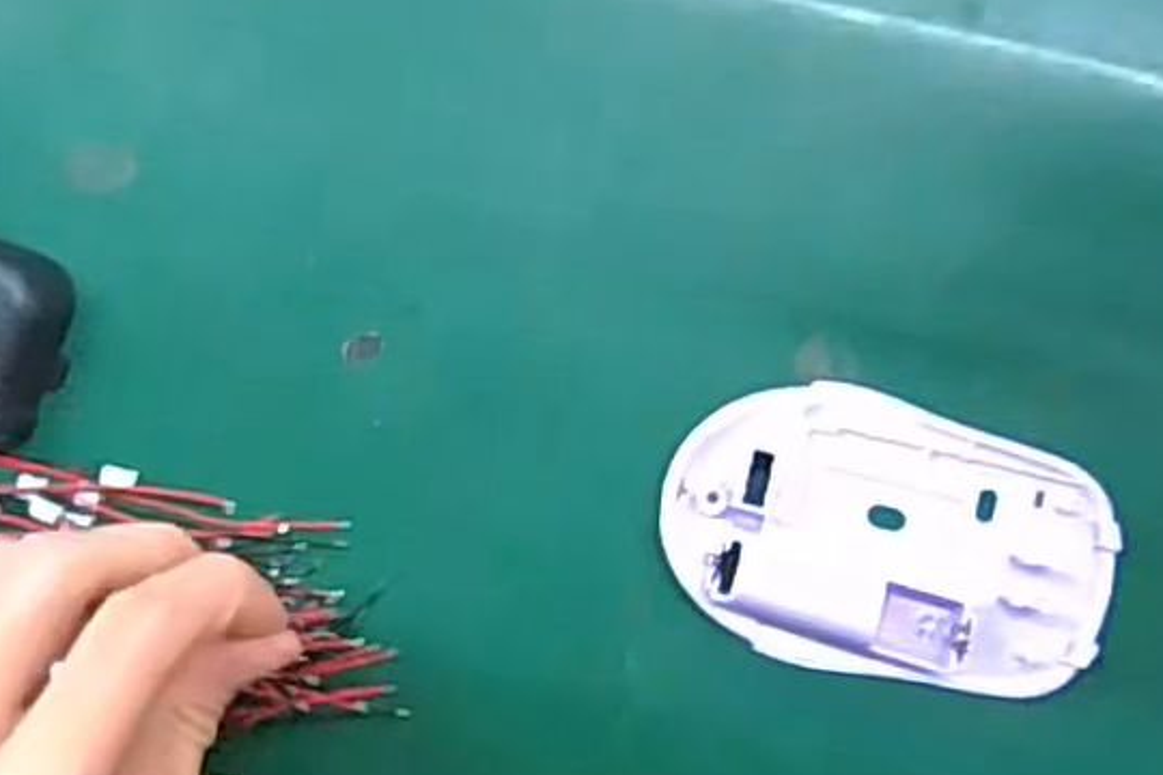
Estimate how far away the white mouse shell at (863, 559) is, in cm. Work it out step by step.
Edge pixels: (661, 484), (1111, 599)
True span ≈ 10.4 cm
Span in the image = sqrt((1111 - 661)^2 + (599 - 484)^2) = 464 px
Focal length ≈ 1300 px
Distance from the camera = focal length * true span / span in the image = 1300 * 10.4 / 464 = 29.1 cm
